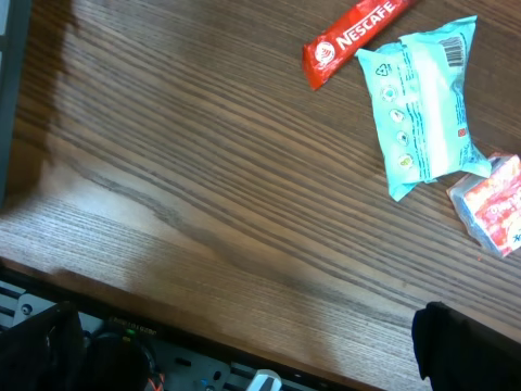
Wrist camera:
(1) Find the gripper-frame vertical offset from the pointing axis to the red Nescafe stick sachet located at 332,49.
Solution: 0.055 m up
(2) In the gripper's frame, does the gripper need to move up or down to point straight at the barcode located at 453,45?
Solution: up
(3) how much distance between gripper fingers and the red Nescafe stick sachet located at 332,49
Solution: 0.232 m
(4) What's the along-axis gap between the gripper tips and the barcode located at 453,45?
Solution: 0.196 m
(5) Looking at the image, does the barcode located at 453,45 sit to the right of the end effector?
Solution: yes
